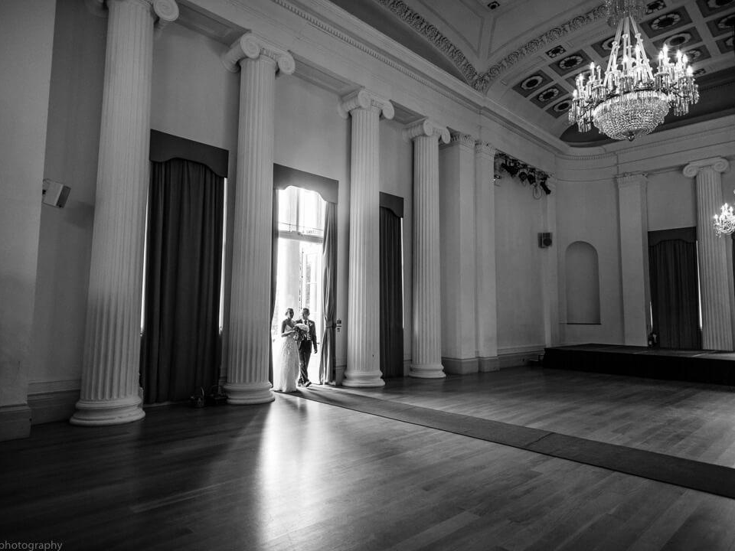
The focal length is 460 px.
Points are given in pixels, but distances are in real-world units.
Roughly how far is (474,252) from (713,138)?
654cm

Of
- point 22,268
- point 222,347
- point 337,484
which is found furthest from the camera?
point 222,347

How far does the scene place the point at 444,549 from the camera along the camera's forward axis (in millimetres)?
2285

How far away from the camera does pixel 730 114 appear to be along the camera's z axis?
34.9 ft

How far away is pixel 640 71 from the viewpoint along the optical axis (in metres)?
5.66

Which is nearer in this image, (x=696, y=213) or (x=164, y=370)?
(x=164, y=370)

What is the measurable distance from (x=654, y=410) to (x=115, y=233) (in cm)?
676

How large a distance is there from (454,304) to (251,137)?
205 inches

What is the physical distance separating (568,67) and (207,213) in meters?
8.59

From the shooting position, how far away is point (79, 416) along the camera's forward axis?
4.55 metres

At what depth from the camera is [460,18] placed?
8.69 m

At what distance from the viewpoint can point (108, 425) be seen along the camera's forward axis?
14.8 ft

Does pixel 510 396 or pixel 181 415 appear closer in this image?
pixel 181 415

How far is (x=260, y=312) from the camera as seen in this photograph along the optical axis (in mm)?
5956

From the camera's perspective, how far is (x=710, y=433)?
476cm

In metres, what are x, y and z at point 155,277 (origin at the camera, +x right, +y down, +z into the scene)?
(-2.56, 0.02, 5.45)

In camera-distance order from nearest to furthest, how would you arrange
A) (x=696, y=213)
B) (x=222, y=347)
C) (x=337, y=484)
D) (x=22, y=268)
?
(x=337, y=484) → (x=22, y=268) → (x=222, y=347) → (x=696, y=213)

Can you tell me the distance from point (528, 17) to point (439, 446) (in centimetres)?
826

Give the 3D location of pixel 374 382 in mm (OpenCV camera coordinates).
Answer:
(114, 1720, 7360)

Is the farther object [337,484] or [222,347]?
[222,347]

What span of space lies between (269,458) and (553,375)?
287 inches

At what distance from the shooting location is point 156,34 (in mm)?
5561

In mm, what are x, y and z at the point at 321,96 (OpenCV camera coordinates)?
(-780, -3011, 7648)
